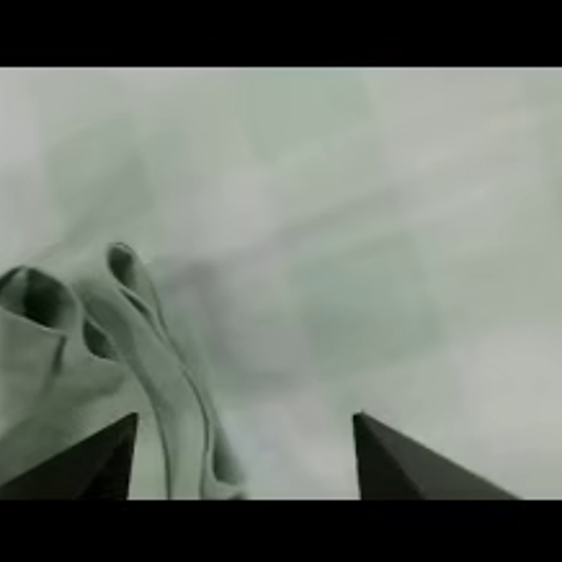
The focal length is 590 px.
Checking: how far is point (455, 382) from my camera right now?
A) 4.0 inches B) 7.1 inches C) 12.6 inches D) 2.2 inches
B) 7.1 inches

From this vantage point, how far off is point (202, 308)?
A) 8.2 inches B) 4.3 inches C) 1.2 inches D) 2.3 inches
A) 8.2 inches

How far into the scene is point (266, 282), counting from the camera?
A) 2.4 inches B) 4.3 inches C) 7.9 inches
C) 7.9 inches

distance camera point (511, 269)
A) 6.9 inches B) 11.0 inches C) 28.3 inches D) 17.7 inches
A) 6.9 inches

